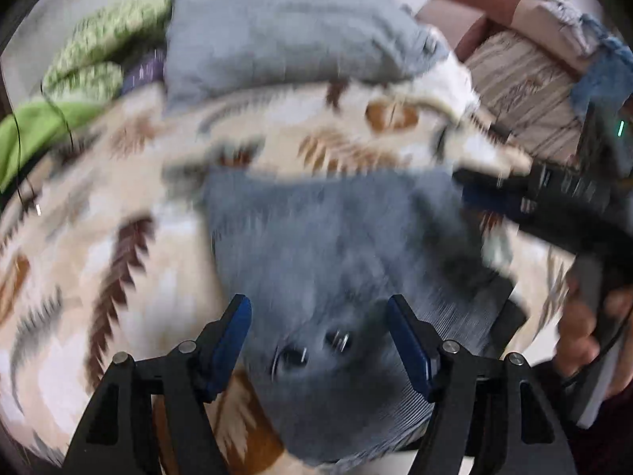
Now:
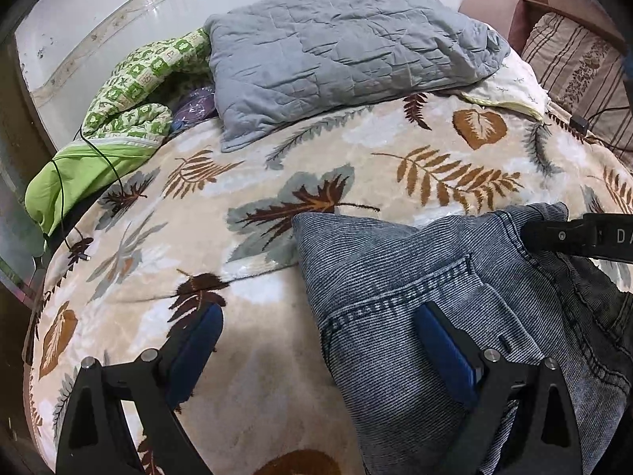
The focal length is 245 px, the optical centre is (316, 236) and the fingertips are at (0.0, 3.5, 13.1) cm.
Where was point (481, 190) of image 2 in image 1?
[364, 169]
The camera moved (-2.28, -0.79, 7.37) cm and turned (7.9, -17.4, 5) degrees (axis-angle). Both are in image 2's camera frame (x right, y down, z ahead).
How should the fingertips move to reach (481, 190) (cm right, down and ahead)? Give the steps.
Same point in image 1: (364, 169)
Lens distortion: too large to triangulate
Estimated depth ≈ 20.1 cm
Right of the camera ≈ 16.4 cm
Down from the camera ≈ -4.5 cm
Offset = (right, down, depth) − fingertips = (16.4, -4.5, 20.1) − (0.0, 3.5, 13.1) = (16.4, -8.0, 7.0) cm
If I closed now, would that point be between the fingertips? no
